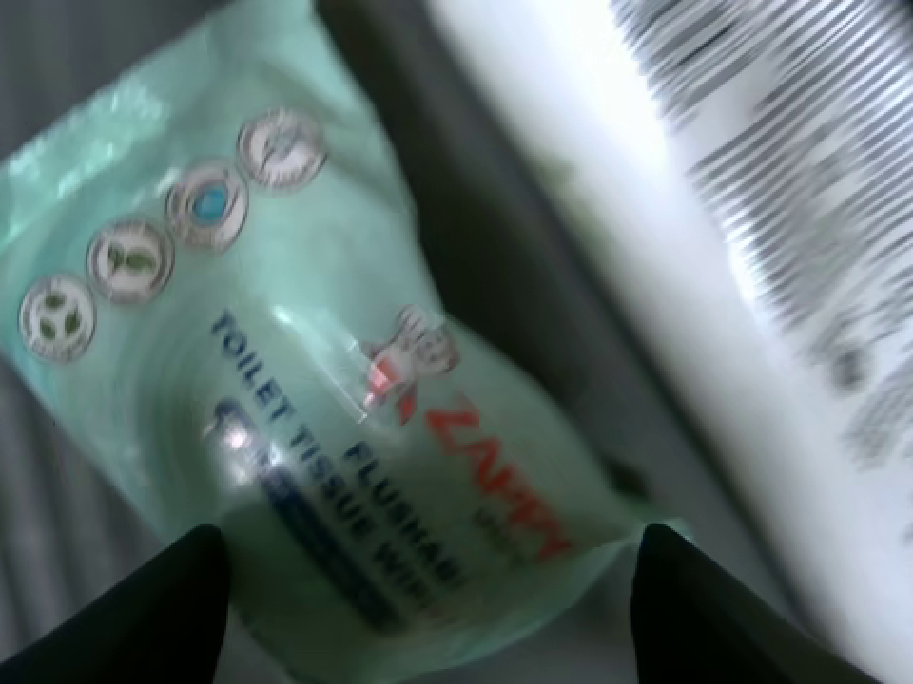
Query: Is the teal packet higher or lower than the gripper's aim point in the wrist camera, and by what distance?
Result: up 0.044m
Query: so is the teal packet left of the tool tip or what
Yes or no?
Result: yes
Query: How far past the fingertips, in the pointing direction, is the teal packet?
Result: 0.017m
